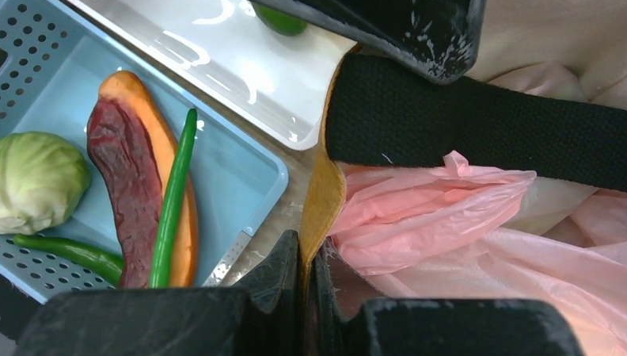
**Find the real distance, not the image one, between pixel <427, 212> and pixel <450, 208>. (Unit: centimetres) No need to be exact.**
Roughly 1 centimeter

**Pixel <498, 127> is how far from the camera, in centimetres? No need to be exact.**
Roughly 15 centimeters

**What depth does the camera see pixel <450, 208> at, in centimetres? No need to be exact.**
Roughly 15 centimeters

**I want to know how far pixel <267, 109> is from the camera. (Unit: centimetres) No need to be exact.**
Roughly 36 centimeters

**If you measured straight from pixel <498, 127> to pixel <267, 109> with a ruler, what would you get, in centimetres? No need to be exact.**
Roughly 26 centimeters

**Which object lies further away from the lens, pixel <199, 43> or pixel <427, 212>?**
Pixel <199, 43>

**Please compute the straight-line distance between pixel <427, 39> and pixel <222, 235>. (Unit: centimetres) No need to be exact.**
Roughly 31 centimeters

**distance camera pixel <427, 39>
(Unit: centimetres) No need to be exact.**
Roughly 9 centimeters

